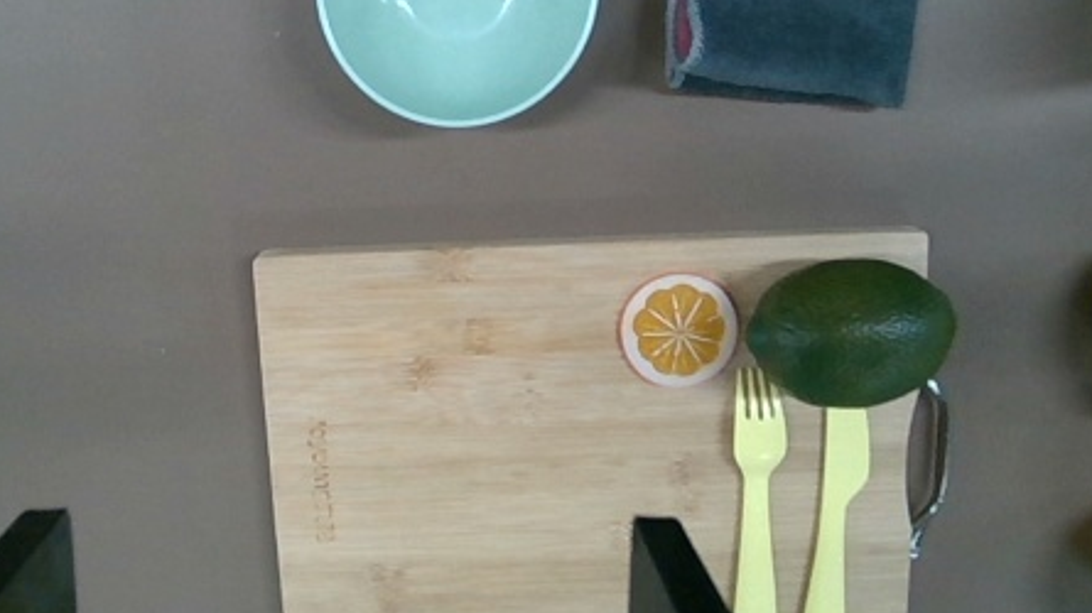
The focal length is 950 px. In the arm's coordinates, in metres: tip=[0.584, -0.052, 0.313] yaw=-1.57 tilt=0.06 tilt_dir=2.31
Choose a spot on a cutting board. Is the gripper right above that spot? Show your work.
Cutting board: at (467, 440)
Spot straight below the gripper: (424, 215)
Error right in the image ≈ 0.020 m
Error up in the image ≈ -0.114 m
Image right, in the arm's axes = (cos(yaw), sin(yaw)) = (cos(-1.57), sin(-1.57)) = (0.001, -1.000)
Image up, in the arm's axes = (-sin(yaw), cos(yaw)) = (1.000, 0.001)
Move = error right × image right + error up × image up = 0.020 × (0.001, -1.000) + (-0.114) × (1.000, 0.001) = (-0.114, -0.020) m
Goal = tip + move = (0.584, -0.052) + (-0.114, -0.020) = (0.470, -0.072) m
Length of the move = √((-0.114)² + (-0.020)²) = 0.116 m
Lined up (within 0.02 m)? 0.116 ≥ 0.02, so no
